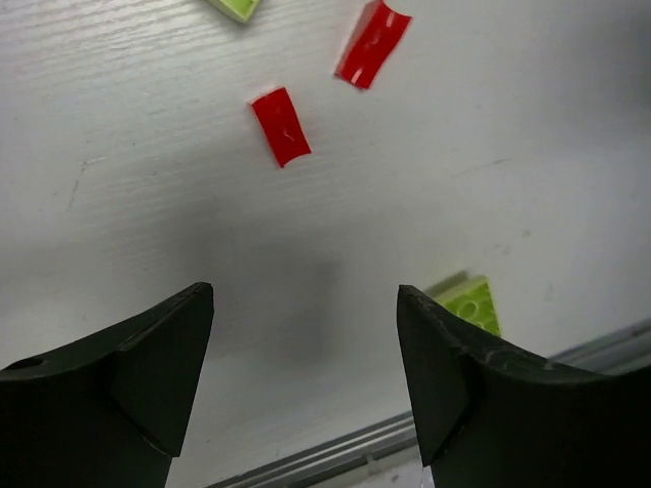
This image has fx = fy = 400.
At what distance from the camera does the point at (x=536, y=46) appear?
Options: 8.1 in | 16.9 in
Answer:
8.1 in
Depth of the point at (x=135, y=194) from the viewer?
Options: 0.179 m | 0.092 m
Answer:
0.179 m
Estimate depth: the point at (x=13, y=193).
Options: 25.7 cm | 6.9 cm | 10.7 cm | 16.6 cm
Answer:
16.6 cm
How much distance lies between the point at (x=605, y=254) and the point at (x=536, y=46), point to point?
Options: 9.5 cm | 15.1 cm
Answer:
15.1 cm
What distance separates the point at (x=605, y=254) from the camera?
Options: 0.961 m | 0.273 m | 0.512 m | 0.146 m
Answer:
0.273 m
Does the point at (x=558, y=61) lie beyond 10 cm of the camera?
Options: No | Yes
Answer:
Yes
